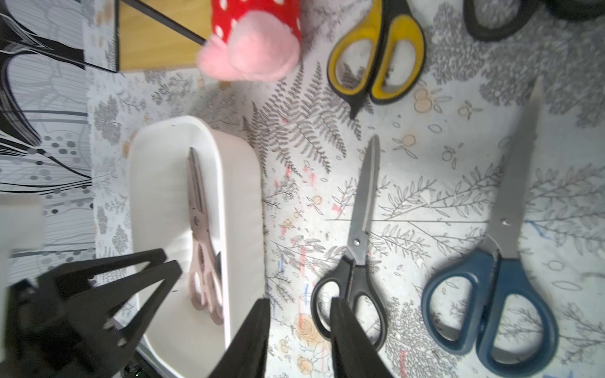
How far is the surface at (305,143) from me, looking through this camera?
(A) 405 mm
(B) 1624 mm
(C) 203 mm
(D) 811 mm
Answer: (C) 203 mm
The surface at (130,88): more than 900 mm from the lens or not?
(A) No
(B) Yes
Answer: (A) No
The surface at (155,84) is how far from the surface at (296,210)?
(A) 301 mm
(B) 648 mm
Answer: (A) 301 mm
